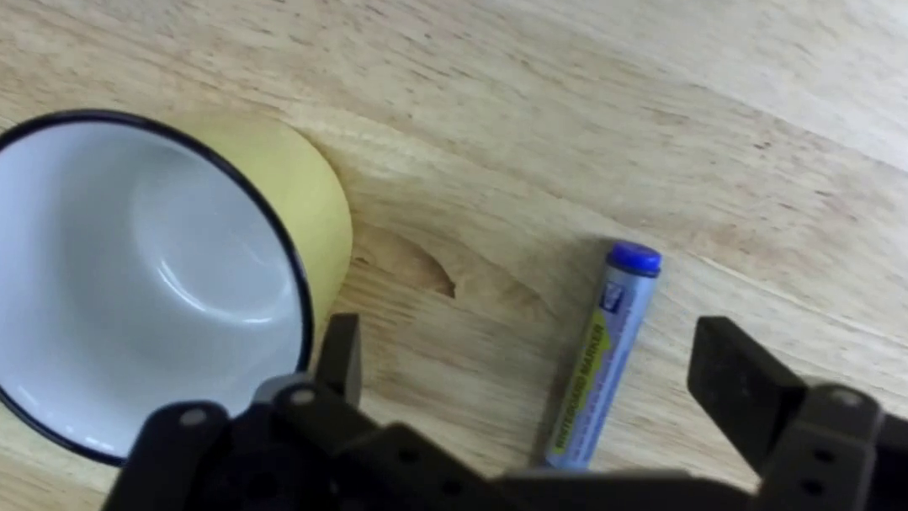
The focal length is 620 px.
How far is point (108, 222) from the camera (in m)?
0.212
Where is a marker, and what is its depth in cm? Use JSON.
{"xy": [633, 260], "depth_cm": 21.3}
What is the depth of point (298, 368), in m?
0.153
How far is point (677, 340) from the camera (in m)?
0.233
